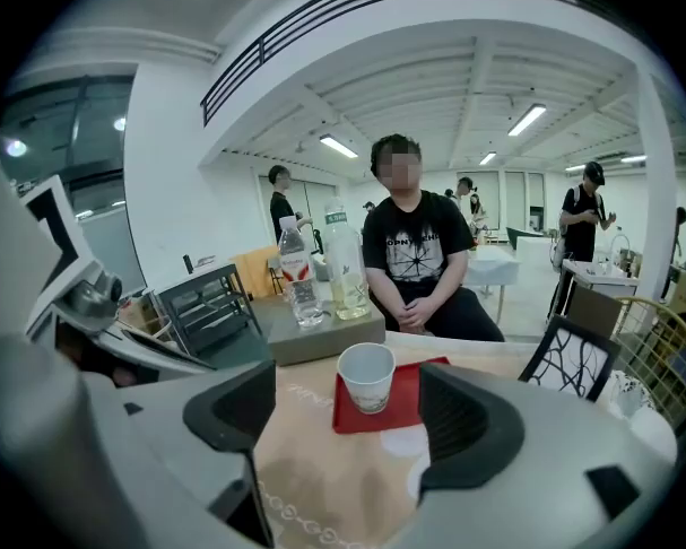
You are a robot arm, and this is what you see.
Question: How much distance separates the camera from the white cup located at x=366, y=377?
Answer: about 9.0 in

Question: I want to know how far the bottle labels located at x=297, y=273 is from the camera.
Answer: about 12.0 in

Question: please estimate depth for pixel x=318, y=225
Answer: about 174.6 in

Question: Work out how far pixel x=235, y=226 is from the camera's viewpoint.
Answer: about 104.3 in

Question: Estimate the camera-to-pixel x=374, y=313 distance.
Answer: about 13.6 in

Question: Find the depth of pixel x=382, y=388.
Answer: about 6.9 in

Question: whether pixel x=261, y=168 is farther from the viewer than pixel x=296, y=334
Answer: yes

